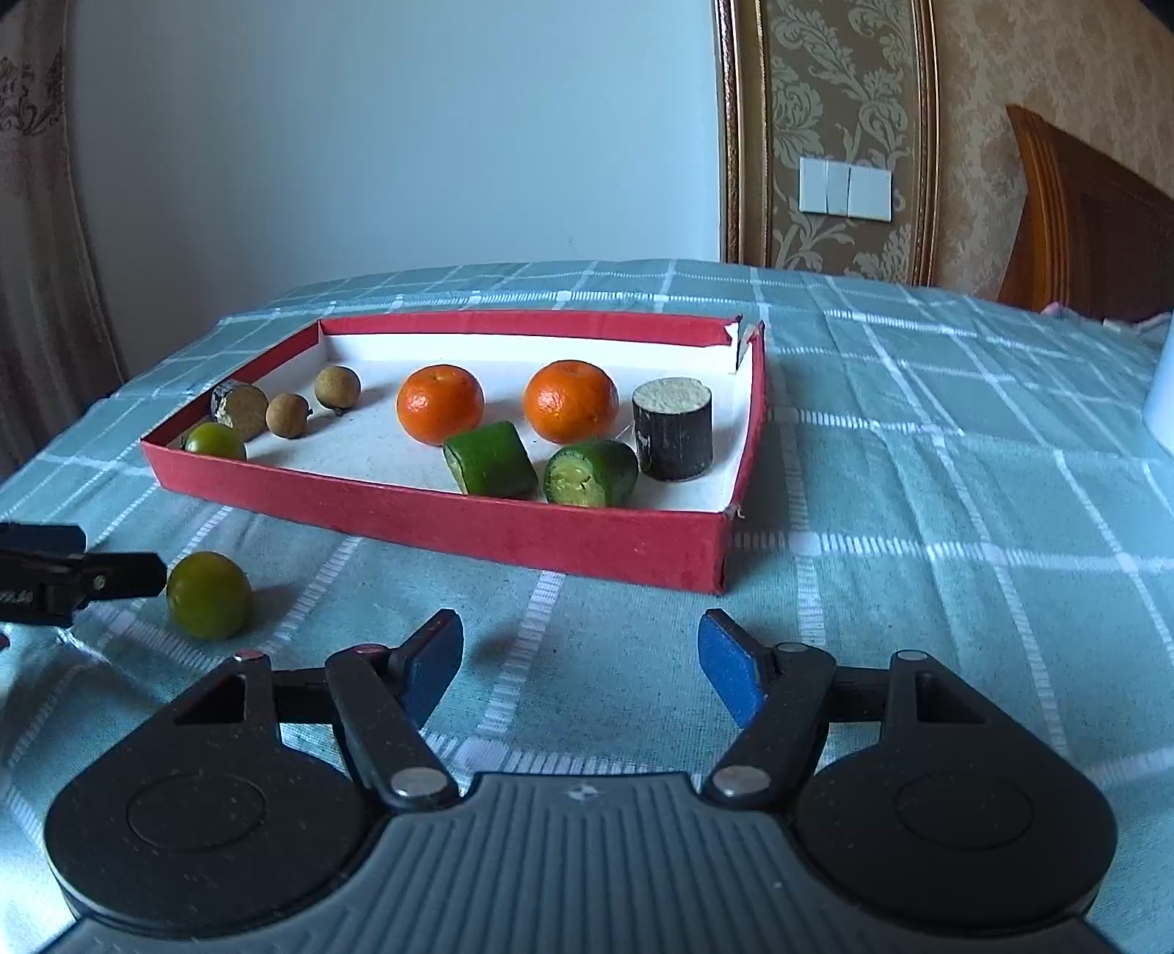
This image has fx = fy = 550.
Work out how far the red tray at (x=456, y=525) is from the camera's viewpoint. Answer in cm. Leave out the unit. 19.1
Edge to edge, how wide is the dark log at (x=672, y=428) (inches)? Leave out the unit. 1.3
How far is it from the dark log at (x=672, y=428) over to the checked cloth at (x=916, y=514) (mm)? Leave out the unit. 116
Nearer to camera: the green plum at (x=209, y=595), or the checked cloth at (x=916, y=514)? green plum
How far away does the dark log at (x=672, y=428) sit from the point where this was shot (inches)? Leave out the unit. 8.7
